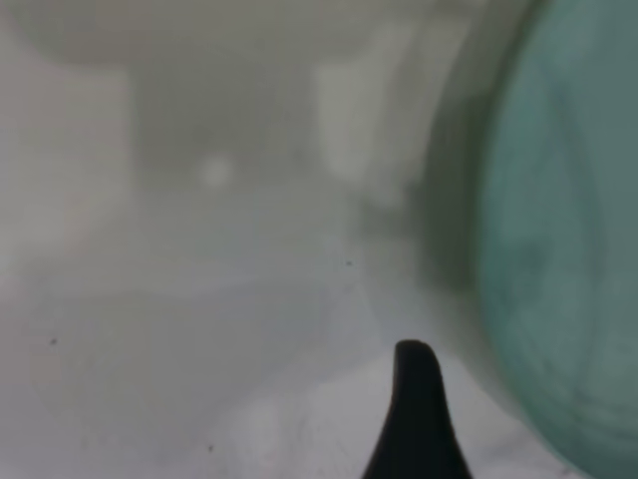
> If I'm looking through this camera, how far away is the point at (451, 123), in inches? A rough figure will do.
7 in
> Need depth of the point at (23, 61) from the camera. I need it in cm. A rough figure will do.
15 cm
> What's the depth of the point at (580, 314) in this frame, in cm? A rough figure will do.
20 cm
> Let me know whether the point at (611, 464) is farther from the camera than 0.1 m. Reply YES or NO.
YES
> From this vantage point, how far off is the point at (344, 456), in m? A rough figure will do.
0.20 m
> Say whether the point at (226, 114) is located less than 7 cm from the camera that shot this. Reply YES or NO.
NO
